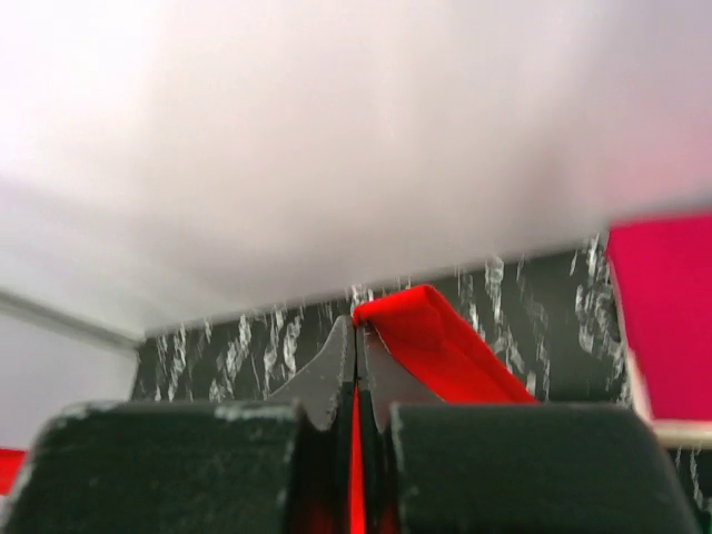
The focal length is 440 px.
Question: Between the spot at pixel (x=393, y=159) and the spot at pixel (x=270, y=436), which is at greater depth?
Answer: the spot at pixel (x=393, y=159)

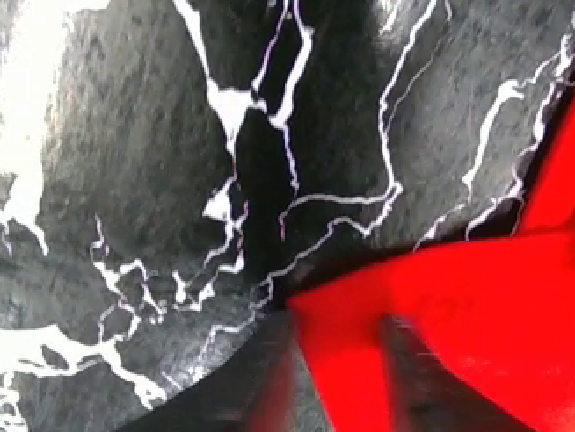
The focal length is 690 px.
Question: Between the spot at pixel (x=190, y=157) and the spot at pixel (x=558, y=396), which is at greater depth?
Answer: the spot at pixel (x=558, y=396)

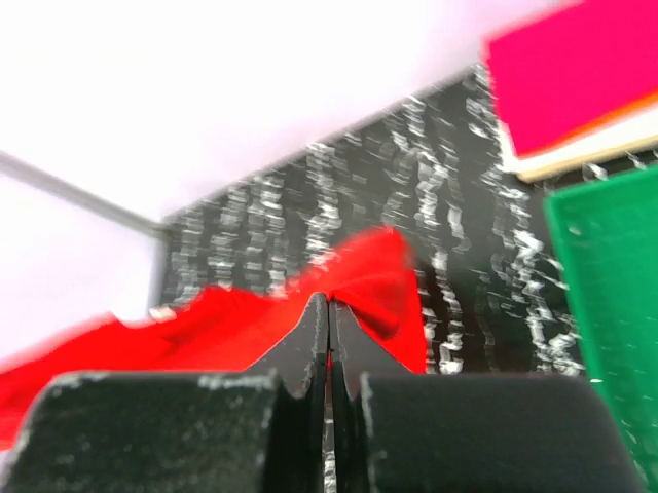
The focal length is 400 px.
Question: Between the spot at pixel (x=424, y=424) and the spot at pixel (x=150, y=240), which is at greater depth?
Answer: the spot at pixel (x=150, y=240)

